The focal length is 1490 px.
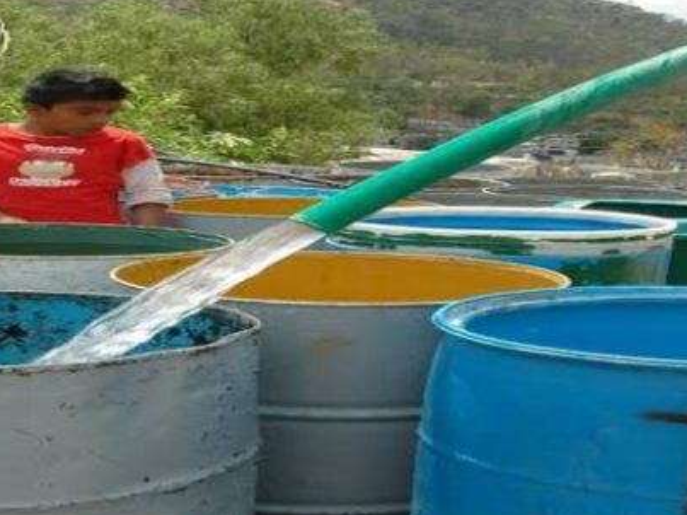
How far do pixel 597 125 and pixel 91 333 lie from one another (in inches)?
1035

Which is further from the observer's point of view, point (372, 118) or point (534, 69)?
point (534, 69)

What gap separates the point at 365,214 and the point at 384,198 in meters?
0.09

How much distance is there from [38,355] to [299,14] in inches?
739

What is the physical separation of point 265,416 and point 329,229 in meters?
0.40

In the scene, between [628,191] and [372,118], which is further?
[372,118]

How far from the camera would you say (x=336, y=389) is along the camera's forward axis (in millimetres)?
2936

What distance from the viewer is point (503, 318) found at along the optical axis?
2739mm

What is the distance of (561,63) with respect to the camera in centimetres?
5433

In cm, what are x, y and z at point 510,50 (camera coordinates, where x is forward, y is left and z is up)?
(5953, -662, 822)

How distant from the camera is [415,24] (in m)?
62.3

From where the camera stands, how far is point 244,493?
2.61 m

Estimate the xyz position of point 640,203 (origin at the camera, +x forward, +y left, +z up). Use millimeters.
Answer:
(5556, -1093, 198)

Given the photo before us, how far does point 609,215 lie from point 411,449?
1577 mm

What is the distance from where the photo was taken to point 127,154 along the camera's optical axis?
492 cm

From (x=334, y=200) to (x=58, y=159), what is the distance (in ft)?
6.85

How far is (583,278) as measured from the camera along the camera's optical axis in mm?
3618

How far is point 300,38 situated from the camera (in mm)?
21473

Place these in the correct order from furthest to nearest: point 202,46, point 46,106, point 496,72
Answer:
point 496,72 > point 202,46 > point 46,106

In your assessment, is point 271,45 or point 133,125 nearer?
point 133,125

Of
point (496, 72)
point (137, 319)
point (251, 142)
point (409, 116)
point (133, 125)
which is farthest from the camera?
point (496, 72)

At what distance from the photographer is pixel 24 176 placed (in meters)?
4.86

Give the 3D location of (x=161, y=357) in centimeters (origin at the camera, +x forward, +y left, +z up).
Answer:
(230, 28, -15)
